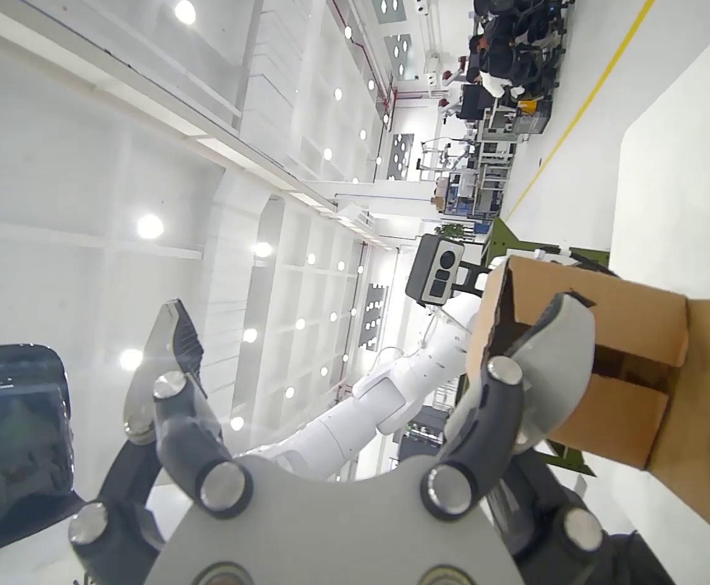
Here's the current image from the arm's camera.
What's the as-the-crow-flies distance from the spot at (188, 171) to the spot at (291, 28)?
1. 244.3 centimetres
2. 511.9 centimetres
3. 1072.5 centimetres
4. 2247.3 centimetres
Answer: 1
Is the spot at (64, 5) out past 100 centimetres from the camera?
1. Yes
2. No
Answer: 1
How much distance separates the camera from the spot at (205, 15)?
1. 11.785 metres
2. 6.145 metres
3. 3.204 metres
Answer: 3
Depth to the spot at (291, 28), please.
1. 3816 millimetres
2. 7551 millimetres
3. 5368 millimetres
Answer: 1
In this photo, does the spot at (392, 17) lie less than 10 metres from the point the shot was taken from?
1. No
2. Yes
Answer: 2
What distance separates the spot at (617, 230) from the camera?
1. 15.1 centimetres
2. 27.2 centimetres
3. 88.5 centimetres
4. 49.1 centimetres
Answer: 4
